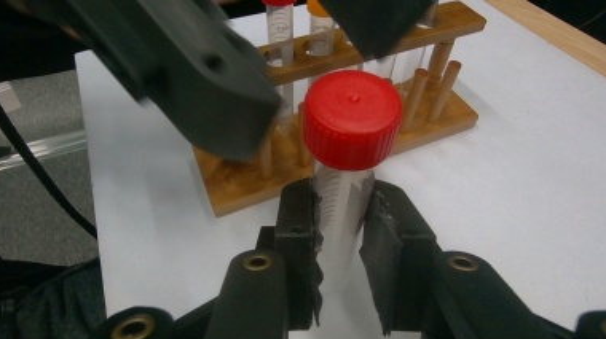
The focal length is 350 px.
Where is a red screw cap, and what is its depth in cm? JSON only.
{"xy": [350, 120], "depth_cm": 5.5}
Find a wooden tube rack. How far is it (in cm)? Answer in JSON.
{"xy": [426, 126], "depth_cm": 29.2}
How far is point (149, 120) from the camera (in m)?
0.317
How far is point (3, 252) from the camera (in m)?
0.952
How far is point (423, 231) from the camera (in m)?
0.074
